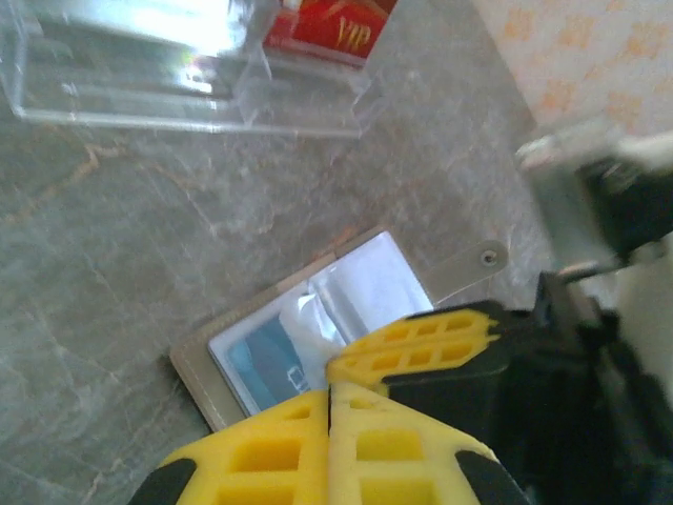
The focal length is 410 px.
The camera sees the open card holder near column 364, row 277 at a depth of 0.225 metres.
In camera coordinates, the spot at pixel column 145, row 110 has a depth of 0.178 metres.
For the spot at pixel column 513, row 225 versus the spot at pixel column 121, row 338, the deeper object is the spot at pixel column 513, row 225.
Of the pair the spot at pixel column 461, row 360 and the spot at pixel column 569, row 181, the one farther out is the spot at pixel column 461, row 360.
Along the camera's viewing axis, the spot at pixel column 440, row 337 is 0.146 metres out.
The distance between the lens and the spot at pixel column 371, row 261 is 0.235 metres.
